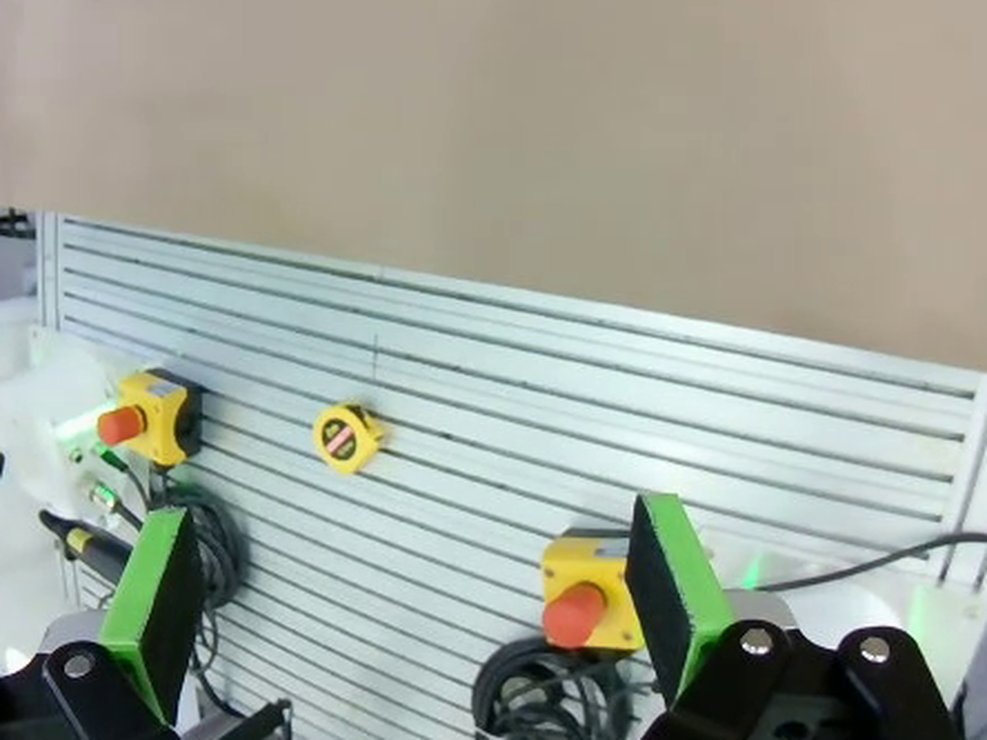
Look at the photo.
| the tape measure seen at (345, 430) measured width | 5.9 cm |
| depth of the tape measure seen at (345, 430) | 70.7 cm |
